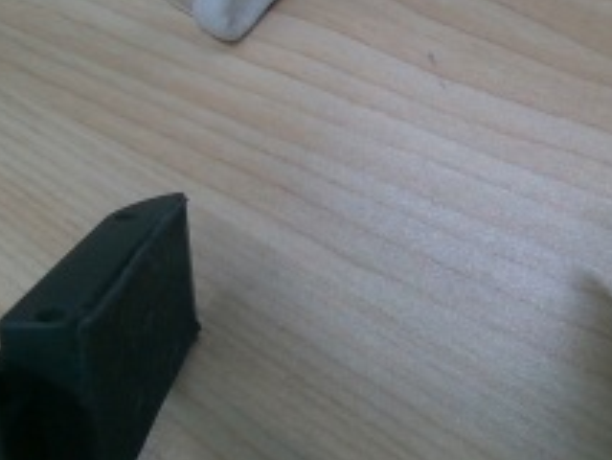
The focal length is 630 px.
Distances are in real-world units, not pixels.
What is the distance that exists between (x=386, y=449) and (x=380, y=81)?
0.070 m

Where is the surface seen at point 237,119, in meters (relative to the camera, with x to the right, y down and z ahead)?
(-0.013, -0.022, 0.125)

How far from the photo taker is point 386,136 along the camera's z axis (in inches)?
4.73

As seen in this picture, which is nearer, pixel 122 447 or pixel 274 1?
pixel 122 447

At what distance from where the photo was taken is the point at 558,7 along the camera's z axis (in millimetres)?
132

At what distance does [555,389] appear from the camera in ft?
0.319

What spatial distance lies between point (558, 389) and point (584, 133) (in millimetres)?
50

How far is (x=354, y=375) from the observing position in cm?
10.1

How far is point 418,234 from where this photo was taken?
111 mm

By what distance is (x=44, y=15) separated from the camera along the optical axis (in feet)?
0.462

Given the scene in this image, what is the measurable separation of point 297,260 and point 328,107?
0.033 meters

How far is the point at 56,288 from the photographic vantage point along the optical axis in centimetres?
6.5

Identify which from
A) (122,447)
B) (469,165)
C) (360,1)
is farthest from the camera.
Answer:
(360,1)

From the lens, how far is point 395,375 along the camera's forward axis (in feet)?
0.329

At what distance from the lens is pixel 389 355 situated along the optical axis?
4.01 inches

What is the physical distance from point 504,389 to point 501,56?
6.9cm

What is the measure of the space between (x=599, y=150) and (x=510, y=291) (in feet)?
0.116

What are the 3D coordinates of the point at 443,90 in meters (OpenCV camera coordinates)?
(0.028, -0.028, 0.124)

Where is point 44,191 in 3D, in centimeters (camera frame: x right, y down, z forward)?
(-4.8, -0.7, 12.1)

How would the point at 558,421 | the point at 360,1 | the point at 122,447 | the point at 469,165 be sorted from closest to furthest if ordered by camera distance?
the point at 122,447, the point at 558,421, the point at 469,165, the point at 360,1

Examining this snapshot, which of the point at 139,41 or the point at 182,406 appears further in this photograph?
the point at 139,41

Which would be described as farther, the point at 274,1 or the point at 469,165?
the point at 274,1

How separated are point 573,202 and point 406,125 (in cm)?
3.5
